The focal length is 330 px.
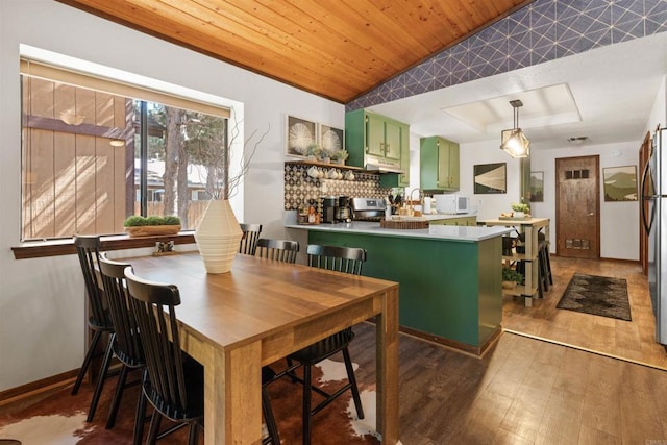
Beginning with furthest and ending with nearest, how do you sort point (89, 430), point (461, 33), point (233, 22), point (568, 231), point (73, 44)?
point (568, 231), point (461, 33), point (233, 22), point (73, 44), point (89, 430)

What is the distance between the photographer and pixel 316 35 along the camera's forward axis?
2795 mm

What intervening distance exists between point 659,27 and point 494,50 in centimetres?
104

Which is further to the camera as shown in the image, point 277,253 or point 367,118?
point 367,118

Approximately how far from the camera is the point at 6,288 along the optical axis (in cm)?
190

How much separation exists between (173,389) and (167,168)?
2.18 meters

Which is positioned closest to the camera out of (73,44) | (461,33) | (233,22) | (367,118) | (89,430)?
(89,430)

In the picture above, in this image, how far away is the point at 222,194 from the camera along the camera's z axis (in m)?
3.12

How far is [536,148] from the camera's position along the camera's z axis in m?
6.55

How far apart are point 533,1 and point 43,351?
4339 mm

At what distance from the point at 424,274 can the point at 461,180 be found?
4.65 metres

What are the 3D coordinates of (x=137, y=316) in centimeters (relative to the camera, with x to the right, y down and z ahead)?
(-69, 33, 115)

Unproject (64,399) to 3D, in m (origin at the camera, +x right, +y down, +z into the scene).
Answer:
(-1.58, 1.04, 1.93)

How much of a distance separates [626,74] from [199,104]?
3.73 metres

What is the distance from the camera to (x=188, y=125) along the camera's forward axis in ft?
9.68

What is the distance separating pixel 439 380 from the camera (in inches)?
80.8

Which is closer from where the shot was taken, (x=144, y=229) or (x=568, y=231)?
(x=144, y=229)

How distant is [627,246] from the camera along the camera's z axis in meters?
5.86

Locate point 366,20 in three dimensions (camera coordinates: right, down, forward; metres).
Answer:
(0.27, -1.65, 2.68)

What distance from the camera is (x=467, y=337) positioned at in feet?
7.94

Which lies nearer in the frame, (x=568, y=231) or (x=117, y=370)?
(x=117, y=370)

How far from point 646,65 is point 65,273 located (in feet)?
15.0

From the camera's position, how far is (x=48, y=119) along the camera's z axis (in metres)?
2.22
